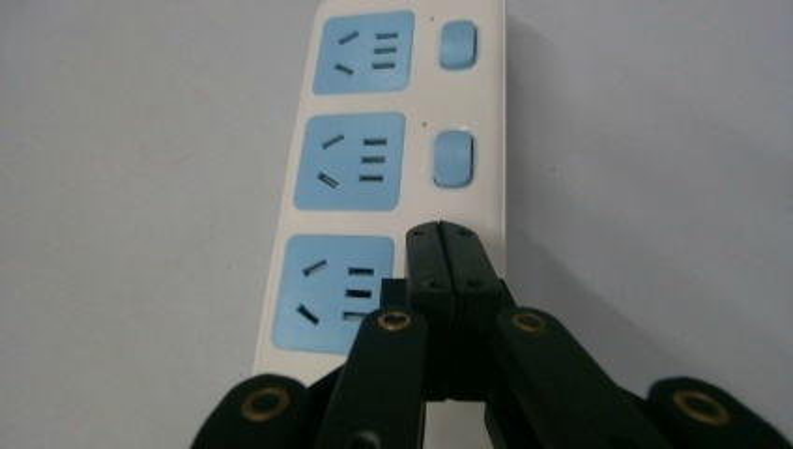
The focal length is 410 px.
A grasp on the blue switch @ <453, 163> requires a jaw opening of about 0.01 m.
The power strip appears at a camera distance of 0.13 m.
